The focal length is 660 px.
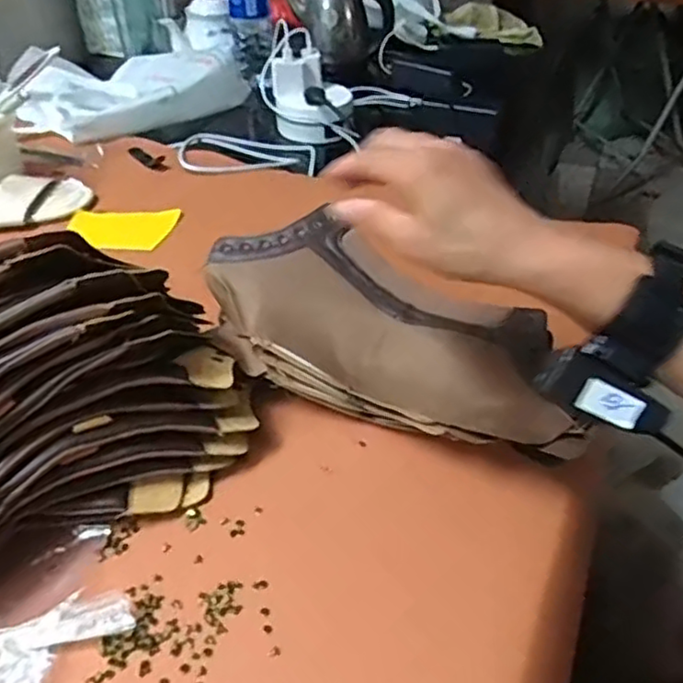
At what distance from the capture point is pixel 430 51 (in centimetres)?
123.4

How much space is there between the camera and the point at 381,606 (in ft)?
1.376

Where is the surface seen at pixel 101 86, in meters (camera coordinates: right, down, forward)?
(-0.359, -0.385, 1.038)

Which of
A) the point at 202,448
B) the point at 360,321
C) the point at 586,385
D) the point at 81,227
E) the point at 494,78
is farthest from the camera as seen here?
the point at 494,78

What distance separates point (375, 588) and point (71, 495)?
8.11 inches

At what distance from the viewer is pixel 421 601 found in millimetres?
425

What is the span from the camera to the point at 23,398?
41.7 cm

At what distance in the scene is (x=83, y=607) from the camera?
0.404 meters

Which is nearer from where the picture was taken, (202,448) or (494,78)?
(202,448)

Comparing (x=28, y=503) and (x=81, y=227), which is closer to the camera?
(x=28, y=503)

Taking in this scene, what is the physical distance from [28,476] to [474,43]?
1.142 metres

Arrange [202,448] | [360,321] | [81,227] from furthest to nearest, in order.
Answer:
1. [81,227]
2. [360,321]
3. [202,448]

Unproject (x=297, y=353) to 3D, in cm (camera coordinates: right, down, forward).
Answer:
(-3.4, 0.9, 53.2)

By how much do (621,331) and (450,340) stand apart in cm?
18.0

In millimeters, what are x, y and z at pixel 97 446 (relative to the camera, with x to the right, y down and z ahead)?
(-159, 69, 451)

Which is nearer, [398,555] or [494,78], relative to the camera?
[398,555]

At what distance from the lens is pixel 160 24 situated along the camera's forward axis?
1.217 m

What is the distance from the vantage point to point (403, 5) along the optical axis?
129.7 centimetres

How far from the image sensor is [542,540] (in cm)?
45.1

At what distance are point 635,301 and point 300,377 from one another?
0.872 feet

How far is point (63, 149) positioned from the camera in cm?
91.8

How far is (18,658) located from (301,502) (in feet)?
0.607

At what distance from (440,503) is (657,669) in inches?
24.81
